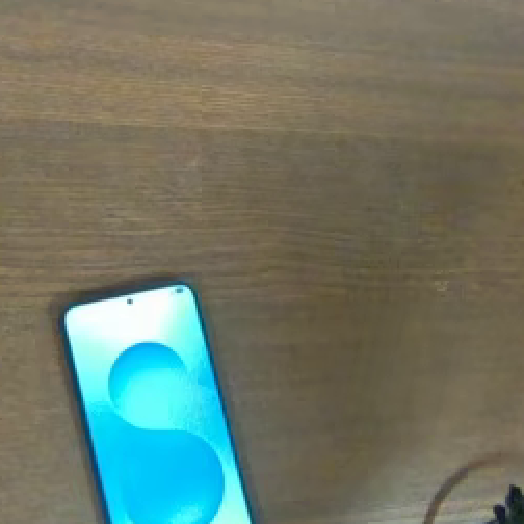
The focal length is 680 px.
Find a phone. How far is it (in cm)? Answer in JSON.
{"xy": [144, 369], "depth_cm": 35.5}
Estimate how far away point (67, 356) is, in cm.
35.2
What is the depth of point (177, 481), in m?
0.35
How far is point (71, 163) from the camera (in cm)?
37.5
